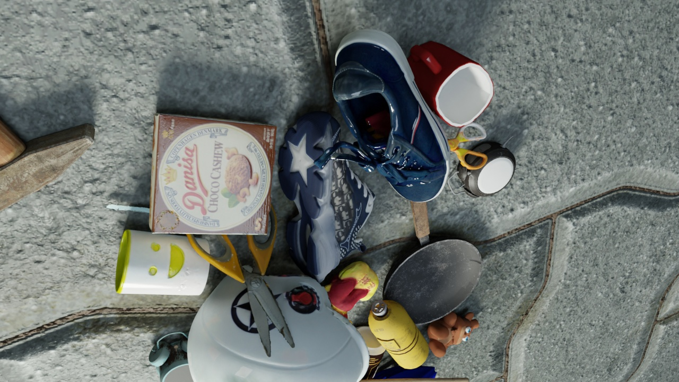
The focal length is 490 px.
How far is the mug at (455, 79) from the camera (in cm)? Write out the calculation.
Edges: (413, 45), (481, 113)
Real size across the view ≈ 12.6 cm
Size in pixels = √((481 − 413)² + (113 − 45)²) = 96 px
Depth = focal length × real size ÷ size in pixels = 490 × 12.6 ÷ 96 = 64.3 cm
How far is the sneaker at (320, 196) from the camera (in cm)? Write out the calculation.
Edges: (304, 114), (324, 278)
Real size across the view ≈ 23.8 cm
Size in pixels = √((324 − 304)² + (278 − 114)²) = 165 px
Depth = focal length × real size ÷ size in pixels = 490 × 23.8 ÷ 165 = 70.7 cm
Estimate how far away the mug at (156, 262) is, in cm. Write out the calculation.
Edges: (116, 264), (210, 264)
Real size across the view ≈ 12.6 cm
Size in pixels = 210 − 116 = 94 px
Depth = focal length × real size ÷ size in pixels = 490 × 12.6 ÷ 94 = 65.7 cm
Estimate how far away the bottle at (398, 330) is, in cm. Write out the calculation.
Edges: (375, 302), (420, 366)
Real size across the view ≈ 13.8 cm
Size in pixels = √((420 − 375)² + (366 − 302)²) = 78 px
Depth = focal length × real size ÷ size in pixels = 490 × 13.8 ÷ 78 = 86.7 cm
